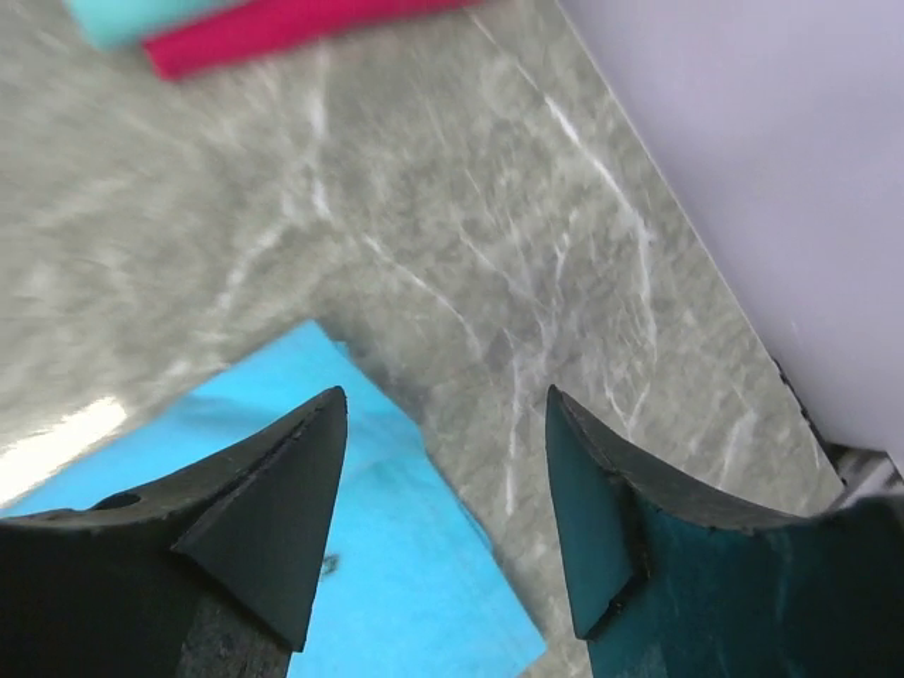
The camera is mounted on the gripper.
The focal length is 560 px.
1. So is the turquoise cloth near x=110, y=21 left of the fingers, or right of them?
left
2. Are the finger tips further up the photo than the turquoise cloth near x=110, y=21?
no
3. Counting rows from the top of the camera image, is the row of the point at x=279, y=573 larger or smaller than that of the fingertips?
larger
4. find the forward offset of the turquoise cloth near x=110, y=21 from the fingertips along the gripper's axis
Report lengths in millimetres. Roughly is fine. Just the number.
146
